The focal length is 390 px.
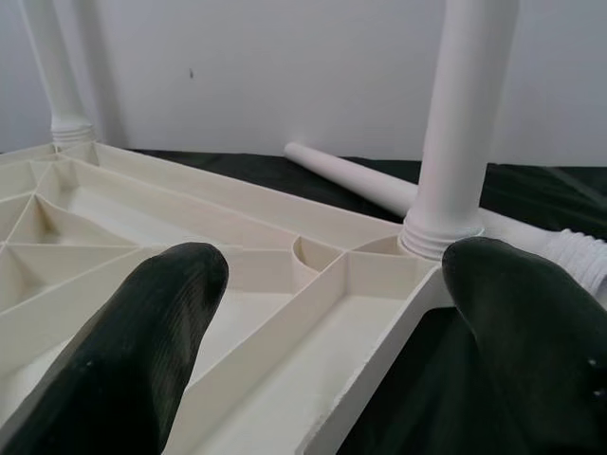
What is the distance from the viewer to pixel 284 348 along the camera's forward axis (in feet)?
0.681

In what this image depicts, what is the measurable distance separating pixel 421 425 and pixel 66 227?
0.325 metres

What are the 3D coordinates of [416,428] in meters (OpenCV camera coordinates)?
(0.053, 0.099, 0.178)

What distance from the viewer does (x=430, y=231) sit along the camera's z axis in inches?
9.22

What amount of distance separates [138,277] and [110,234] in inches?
11.04

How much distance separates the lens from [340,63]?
48.4 centimetres

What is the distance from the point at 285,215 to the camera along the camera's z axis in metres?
0.314

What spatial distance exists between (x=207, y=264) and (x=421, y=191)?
0.596 ft

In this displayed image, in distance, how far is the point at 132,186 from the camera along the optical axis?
0.395 meters

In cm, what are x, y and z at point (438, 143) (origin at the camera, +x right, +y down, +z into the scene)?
(7.8, -4.4, 22.1)

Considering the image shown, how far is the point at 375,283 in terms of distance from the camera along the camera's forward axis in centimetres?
24.6

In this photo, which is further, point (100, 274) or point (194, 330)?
point (100, 274)

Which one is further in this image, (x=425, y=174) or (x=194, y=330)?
(x=425, y=174)

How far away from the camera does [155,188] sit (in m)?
0.373

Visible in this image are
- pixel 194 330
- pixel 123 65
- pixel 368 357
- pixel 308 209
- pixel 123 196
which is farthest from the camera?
pixel 123 65

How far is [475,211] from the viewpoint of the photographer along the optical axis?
0.755ft

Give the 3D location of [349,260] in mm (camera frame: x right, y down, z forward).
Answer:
(30, 26, 247)

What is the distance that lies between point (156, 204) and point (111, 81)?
0.304 m

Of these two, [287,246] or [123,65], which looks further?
[123,65]

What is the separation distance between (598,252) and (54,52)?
1.932 feet

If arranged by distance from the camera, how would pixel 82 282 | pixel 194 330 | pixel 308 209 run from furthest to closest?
pixel 308 209 > pixel 82 282 > pixel 194 330

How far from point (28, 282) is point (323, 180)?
0.307 metres

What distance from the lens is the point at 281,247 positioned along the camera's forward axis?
0.282 meters
